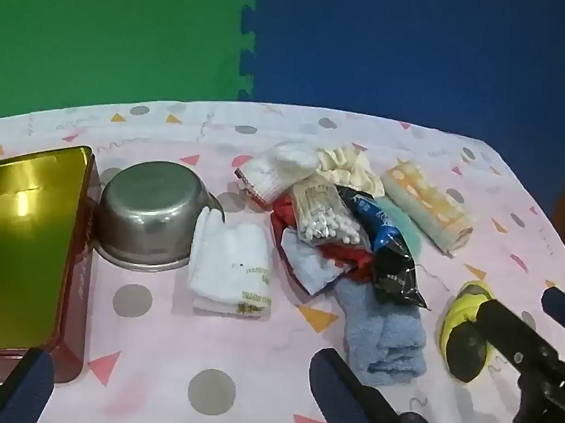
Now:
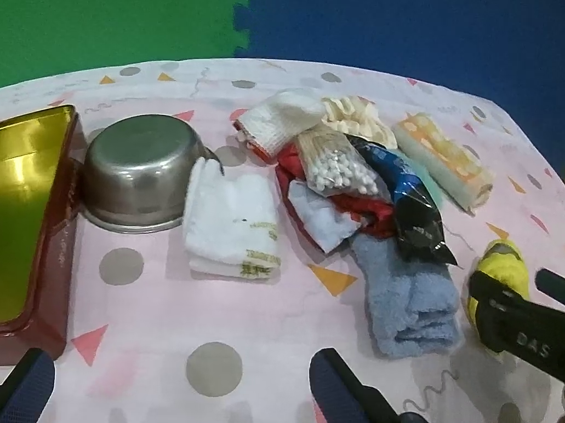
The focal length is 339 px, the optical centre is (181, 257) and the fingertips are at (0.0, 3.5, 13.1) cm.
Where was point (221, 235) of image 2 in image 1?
[221, 279]
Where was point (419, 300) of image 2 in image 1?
[389, 337]
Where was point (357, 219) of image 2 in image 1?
[340, 265]
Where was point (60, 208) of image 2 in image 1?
[80, 244]
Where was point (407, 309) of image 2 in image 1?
[378, 345]
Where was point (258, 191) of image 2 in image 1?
[255, 240]
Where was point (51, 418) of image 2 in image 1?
out of view
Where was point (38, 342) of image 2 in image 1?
[56, 362]
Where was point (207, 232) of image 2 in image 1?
[210, 277]
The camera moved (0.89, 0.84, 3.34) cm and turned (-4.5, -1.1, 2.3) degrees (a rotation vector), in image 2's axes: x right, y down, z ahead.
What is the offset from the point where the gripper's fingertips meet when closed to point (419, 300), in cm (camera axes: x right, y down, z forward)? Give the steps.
Match in image 1: (389, 337)
Lens distortion: too large to triangulate
Depth by eye ≈ 15.4 cm
Right of the camera ≈ 13.3 cm
Down from the camera ≈ 2.4 cm
Offset = (right, down, depth) − fingertips = (13.3, 2.4, 15.4) − (0.0, 3.5, 13.1) = (13.3, -1.1, 2.3) cm
Between the fingers? no
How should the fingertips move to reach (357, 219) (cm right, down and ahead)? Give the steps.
Match in image 1: (340, 265)
Lens distortion: too large to triangulate
Depth by eye ≈ 20.8 cm
Right of the camera ≈ 12.0 cm
Down from the camera ≈ -2.6 cm
Offset = (right, down, depth) − fingertips = (12.0, -2.6, 20.8) − (0.0, 3.5, 13.1) = (12.0, -6.1, 7.7) cm
Between the fingers? no
